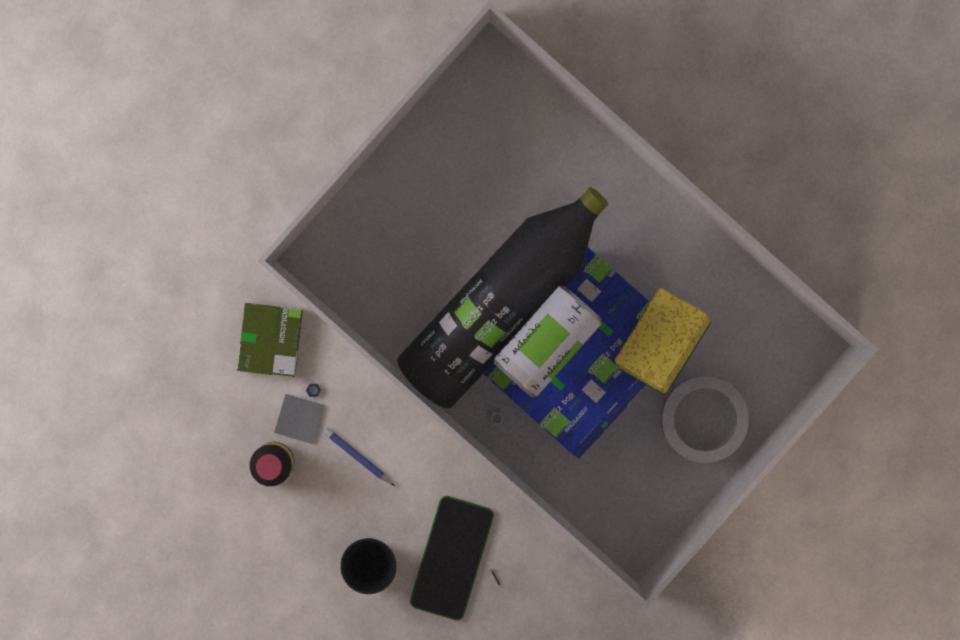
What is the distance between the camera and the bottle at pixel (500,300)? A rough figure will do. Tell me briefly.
Looks like 3.9 metres.
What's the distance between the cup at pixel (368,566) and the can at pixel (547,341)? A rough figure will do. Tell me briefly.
Best guess: 0.4 metres.
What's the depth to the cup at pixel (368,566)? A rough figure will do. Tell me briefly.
Roughly 4.1 metres.
